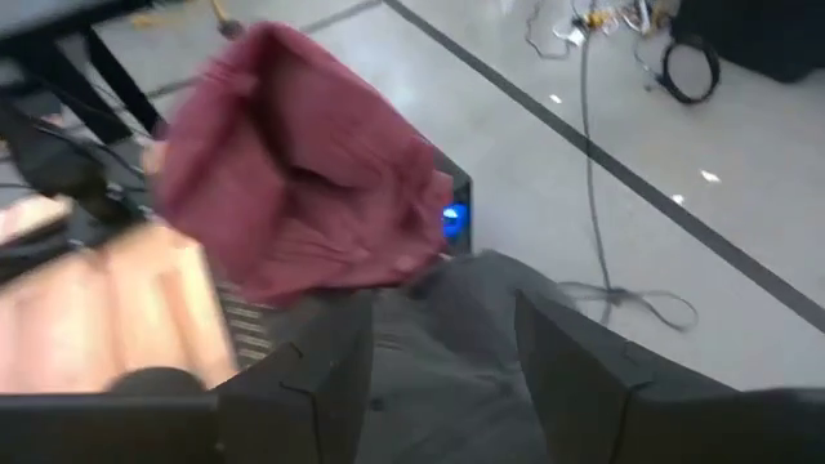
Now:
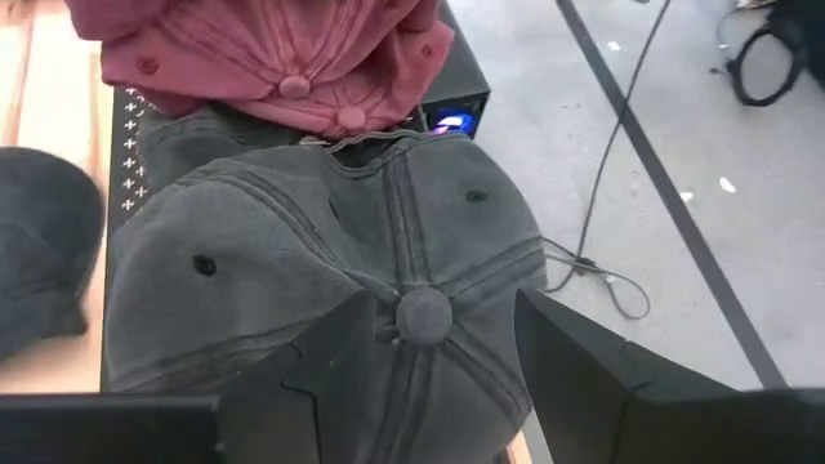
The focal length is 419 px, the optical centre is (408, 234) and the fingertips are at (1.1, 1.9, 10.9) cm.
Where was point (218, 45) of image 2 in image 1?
[304, 250]
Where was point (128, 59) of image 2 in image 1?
[252, 284]
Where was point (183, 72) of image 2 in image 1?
[288, 278]
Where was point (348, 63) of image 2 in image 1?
[390, 227]
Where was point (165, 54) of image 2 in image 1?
[274, 272]
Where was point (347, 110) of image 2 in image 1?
[399, 259]
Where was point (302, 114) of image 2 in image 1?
[370, 274]
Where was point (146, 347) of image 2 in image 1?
out of view
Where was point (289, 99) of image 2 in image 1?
[358, 267]
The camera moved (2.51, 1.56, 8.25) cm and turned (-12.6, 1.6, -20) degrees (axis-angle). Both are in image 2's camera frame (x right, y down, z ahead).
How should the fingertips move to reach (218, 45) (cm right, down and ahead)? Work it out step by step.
In image 1: (304, 250)
Lens distortion: small
Without the rotation = (304, 250) rotated by (12.6, -1.6, 20) degrees = (306, 118)
Parallax in x = 306 - 218 = 88 px
Pixels from centre = 306 - 408 = -102 px
Depth = (focal length * move right - pixels from centre * move ahead) / parallax = (419 * 2.51 - (-102) * 8.25) / 88 = (1051.69 - (-841.5)) / 88 = 1893.19 / 88 = 21.5 cm
Right of the camera: about -9.9 cm
Down from the camera: about -9.8 cm
From the fingertips = (right, down, depth) - fingertips = (-9.9, -9.8, 21.5) - (1.1, 1.9, 10.9) = (-11.0, -11.7, 10.6) cm
Between the fingers? no
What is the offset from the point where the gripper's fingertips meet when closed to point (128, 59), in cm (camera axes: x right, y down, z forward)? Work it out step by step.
In image 1: (252, 284)
Lens distortion: small
Without the rotation = (252, 284) rotated by (12.6, -1.6, 20) degrees = (245, 133)
Parallax in x = 245 - 128 = 117 px
Pixels from centre = 245 - 408 = -163 px
Depth = (focal length * move right - pixels from centre * move ahead) / parallax = (419 * 2.51 - (-163) * 8.25) / 117 = (1051.69 - (-1344.75)) / 117 = 2396.44 / 117 = 20.5 cm
Right of the camera: about -14.0 cm
Down from the camera: about -8.6 cm
From the fingertips = (right, down, depth) - fingertips = (-14.0, -8.6, 20.5) - (1.1, 1.9, 10.9) = (-15.1, -10.5, 9.6) cm
Between the fingers? no
